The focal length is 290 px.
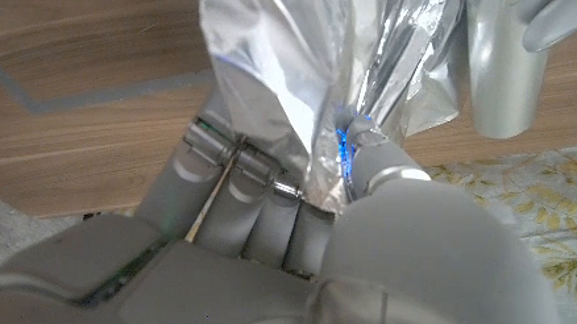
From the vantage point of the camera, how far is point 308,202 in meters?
0.120

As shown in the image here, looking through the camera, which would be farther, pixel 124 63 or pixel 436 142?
pixel 436 142

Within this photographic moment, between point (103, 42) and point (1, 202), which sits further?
point (1, 202)

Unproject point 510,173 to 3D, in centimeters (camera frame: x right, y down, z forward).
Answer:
(37.7, 2.0, 51.1)

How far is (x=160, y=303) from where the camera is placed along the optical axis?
57 millimetres

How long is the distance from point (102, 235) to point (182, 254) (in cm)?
2.0

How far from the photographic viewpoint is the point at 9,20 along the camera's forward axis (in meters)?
0.309

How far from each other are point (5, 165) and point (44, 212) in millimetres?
151

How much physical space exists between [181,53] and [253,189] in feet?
0.983

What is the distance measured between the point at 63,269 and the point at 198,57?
336 mm

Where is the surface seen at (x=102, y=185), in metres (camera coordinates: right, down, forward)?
(-0.345, 0.040, 0.528)

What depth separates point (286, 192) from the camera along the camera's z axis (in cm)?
11.6

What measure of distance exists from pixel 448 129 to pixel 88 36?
51.5cm

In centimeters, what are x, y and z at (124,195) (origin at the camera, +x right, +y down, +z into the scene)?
(-32.1, 6.2, 55.8)

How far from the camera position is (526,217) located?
1.469 feet

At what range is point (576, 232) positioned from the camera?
418 mm

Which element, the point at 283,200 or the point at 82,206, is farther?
the point at 82,206

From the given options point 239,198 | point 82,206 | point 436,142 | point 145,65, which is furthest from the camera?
point 82,206

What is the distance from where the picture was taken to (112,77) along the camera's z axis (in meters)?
0.368

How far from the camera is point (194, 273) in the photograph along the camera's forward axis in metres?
0.066

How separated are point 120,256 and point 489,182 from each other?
580 mm

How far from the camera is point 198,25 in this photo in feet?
1.090

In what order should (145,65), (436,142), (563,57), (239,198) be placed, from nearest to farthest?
(239,198)
(145,65)
(563,57)
(436,142)
